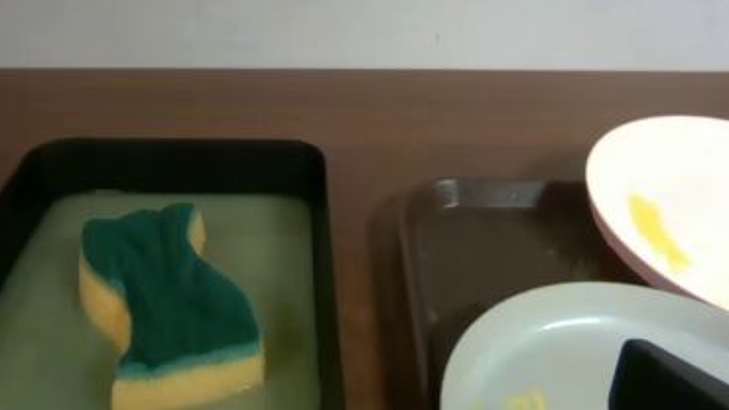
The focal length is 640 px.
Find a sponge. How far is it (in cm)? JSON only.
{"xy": [164, 302], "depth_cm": 30.0}
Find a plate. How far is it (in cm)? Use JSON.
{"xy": [540, 347], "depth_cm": 32.0}
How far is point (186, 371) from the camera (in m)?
0.272
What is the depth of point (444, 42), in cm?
62.1
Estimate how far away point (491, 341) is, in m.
0.314
